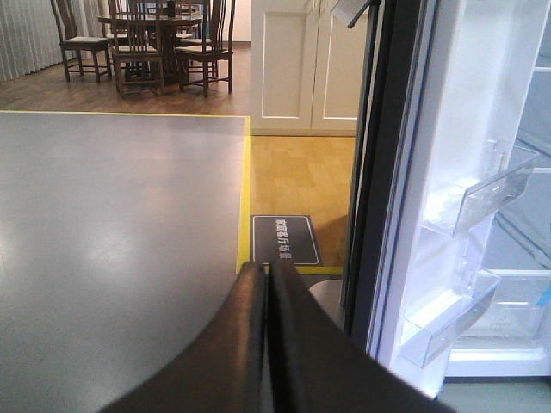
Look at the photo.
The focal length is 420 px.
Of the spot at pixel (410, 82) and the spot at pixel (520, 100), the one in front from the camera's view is the spot at pixel (410, 82).
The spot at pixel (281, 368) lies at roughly 0.09 metres from the camera.
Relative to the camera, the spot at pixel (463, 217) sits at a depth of 0.67 metres.
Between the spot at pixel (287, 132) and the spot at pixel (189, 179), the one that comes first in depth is the spot at pixel (189, 179).
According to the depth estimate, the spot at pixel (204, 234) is 1.97 metres from the camera.
